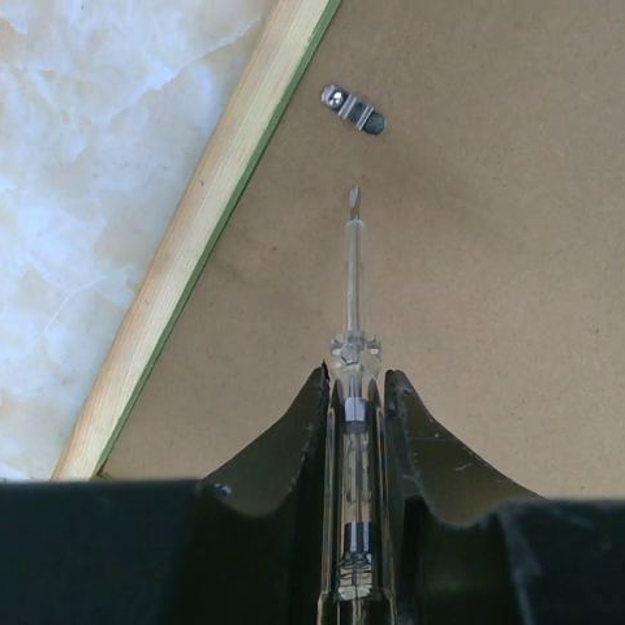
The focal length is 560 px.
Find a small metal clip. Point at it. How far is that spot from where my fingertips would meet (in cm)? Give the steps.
Where the fingertips would meet: pixel (360, 385), depth ≈ 14.9 cm
Small metal clip: pixel (353, 110), depth ≈ 18.2 cm
Ahead = object depth - fingertip depth = 18.2 - 14.9 = 3.3 cm
Right of the fingertips ≈ -0.2 cm
Down from the fingertips ≈ -8.5 cm
Distance = √(ahead² + right² + down²) = √(3.3² + (-0.2)² + (-8.5)²) = 9.1 cm
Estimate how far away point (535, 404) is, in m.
0.211
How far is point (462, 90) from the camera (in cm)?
17.9
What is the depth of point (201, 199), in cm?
19.7
